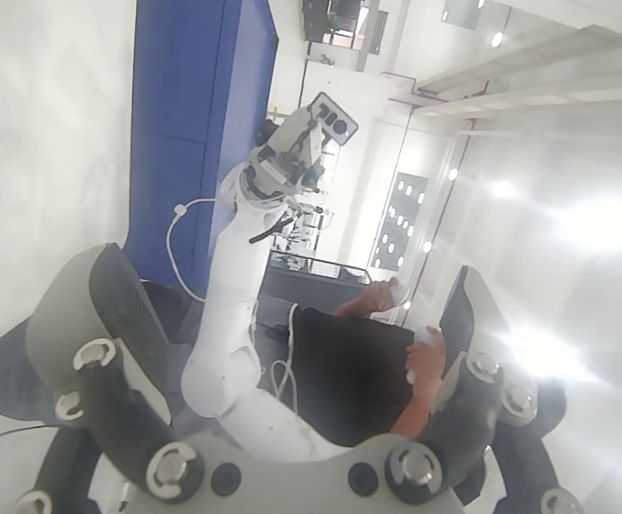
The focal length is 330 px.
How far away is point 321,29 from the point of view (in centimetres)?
607.9

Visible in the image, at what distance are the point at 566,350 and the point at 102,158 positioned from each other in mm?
5436

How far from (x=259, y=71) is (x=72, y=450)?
36.36 inches

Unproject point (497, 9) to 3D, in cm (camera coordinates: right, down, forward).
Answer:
(310.3, -408.5, 516.7)

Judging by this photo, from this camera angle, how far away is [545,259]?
467.1cm

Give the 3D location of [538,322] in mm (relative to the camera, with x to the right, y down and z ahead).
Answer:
(3265, 936, 4648)

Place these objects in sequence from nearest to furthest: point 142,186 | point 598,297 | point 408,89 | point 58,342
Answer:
point 58,342
point 142,186
point 598,297
point 408,89

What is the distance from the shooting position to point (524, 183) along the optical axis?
5.189m

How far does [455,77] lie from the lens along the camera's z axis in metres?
6.076

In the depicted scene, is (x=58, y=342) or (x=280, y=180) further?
(x=280, y=180)

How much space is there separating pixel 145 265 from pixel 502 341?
0.733m

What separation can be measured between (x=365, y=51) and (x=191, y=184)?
692.9cm

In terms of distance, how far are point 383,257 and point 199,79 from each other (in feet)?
23.275

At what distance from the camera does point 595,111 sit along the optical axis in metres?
4.275

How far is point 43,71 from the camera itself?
0.334 metres

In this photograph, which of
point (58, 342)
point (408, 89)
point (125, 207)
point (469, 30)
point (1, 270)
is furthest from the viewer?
point (408, 89)

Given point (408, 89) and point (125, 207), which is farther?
point (408, 89)

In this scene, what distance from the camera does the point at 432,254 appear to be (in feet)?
22.747

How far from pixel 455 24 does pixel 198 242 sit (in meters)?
7.152

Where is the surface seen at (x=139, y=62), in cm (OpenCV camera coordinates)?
(-31.5, -35.7, 57.1)

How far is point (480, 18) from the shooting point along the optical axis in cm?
554.1

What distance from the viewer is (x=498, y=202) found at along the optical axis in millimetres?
5618

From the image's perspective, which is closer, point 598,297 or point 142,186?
point 142,186
